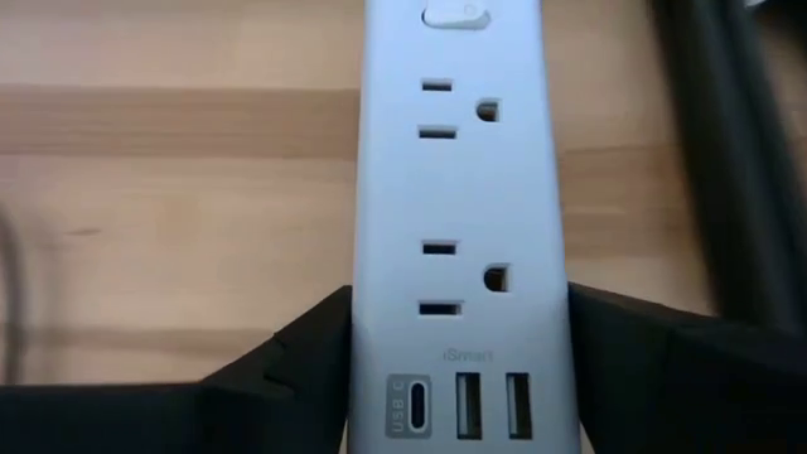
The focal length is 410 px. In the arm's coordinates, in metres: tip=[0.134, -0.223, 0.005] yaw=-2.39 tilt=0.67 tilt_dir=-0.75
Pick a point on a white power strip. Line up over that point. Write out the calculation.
White power strip: pixel (460, 216)
Where the gripper would land: (444, 299)
Gap right in the picture ≈ 0.003 m
Gap up in the picture ≈ 0.014 m
Picture right, in the arm's axes = (cos(yaw), sin(yaw)) = (cos(-2.39), sin(-2.39)) = (-0.731, -0.683)
Picture up, in the arm's axes = (-sin(yaw), cos(yaw)) = (0.683, -0.731)
Move = gap right · picture right + gap up · picture up = 0.003 · (-0.731, -0.683) + 0.014 · (0.683, -0.731) = (0.007, -0.012) m
New position = tip + move = (0.134, -0.223) + (0.007, -0.012) = (0.141, -0.235) m
Distance to move = √(0.007² + (-0.012)²) = 0.014 m
Already lined up (within 0.02 m)? 0.014 < 0.02, so yes
